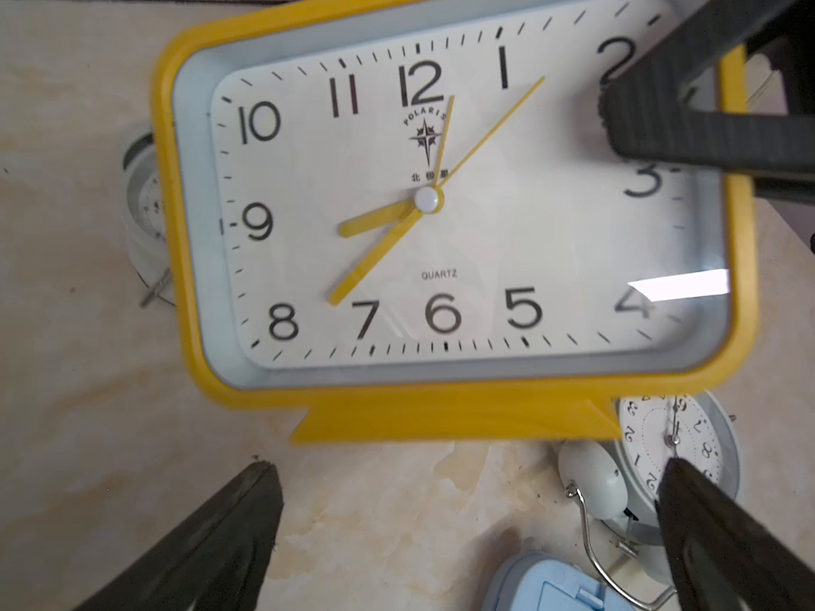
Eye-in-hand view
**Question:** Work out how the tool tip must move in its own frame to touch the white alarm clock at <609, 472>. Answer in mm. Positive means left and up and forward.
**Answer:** -91, -133, 102

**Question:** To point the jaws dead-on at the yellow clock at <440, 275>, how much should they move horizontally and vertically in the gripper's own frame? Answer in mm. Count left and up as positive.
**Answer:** 7, 32

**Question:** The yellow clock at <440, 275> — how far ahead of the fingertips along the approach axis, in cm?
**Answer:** 4.1

